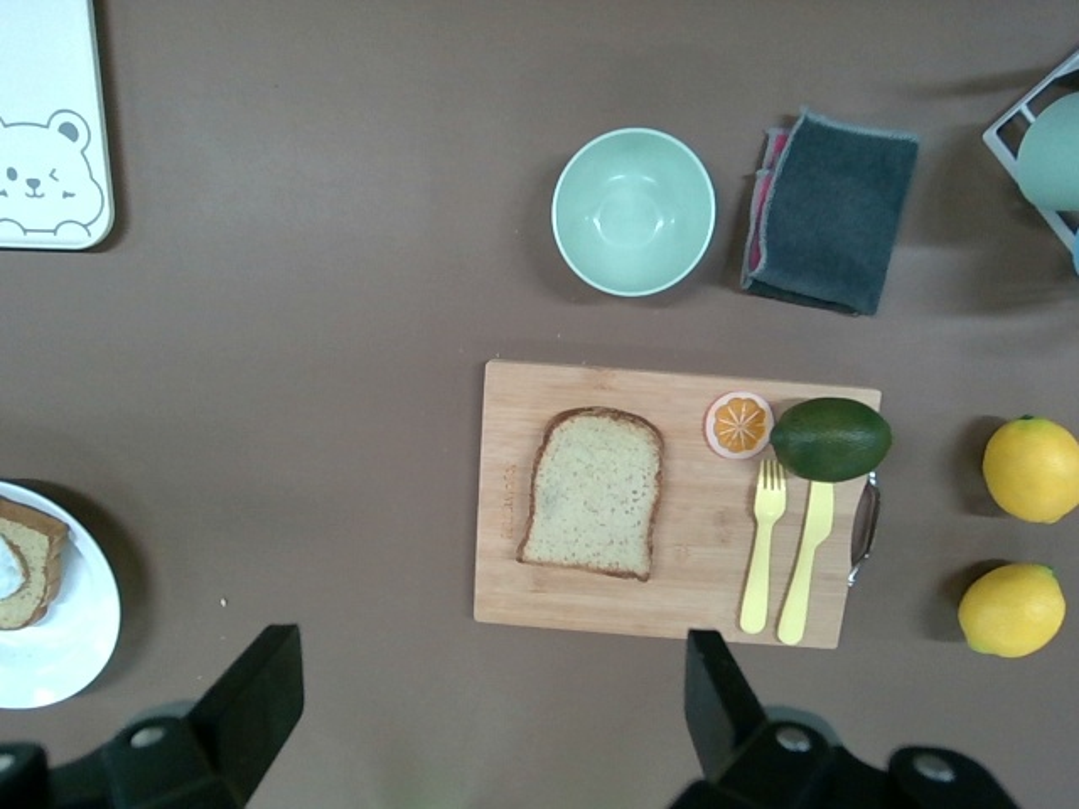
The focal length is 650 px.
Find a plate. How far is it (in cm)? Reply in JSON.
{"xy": [78, 632], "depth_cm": 60.0}
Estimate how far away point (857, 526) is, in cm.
56.2
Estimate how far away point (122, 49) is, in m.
0.52
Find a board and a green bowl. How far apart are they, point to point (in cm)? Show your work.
Board: pixel (508, 573), depth ~ 57.9 cm
Green bowl: pixel (633, 213), depth ~ 51.7 cm
Gap in the image plane ~ 31.9 cm
Depth gap = 57.9 - 51.7 = 6.2 cm
Total distance = sqrt(gap in the image plane**2 + depth gap**2) = sqrt(31.9**2 + 6.2**2) = 32.5 cm
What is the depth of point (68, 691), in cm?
60.1
